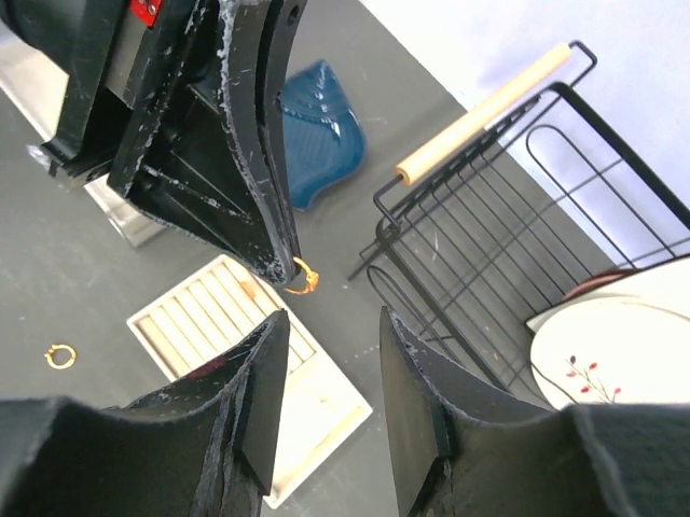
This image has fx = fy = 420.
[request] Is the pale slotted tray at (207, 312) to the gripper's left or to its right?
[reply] Left
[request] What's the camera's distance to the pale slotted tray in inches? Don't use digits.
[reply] Seventeen inches
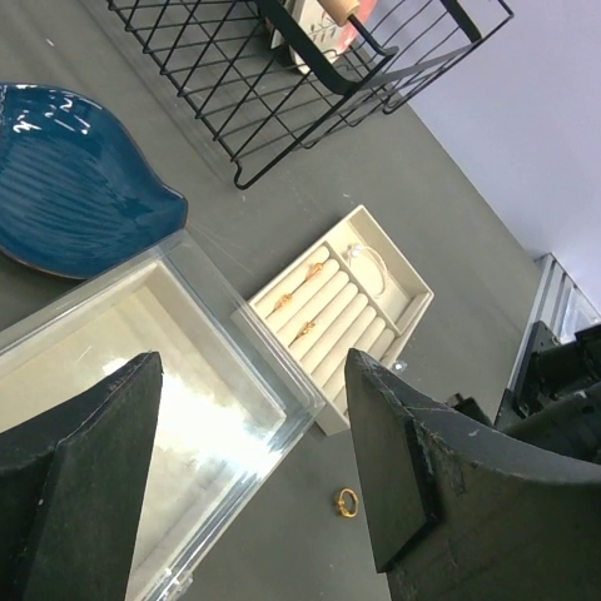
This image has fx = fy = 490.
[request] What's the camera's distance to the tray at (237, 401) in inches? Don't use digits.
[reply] Thirteen inches
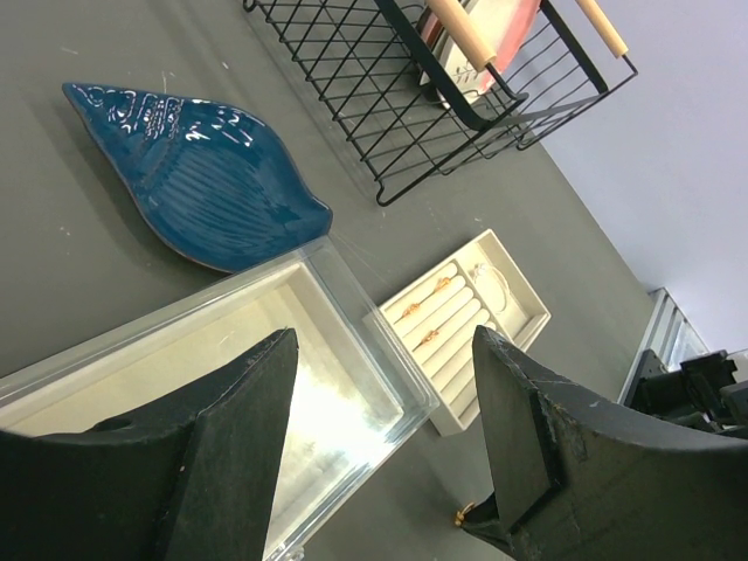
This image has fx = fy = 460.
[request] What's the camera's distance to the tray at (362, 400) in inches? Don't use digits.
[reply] Thirteen inches
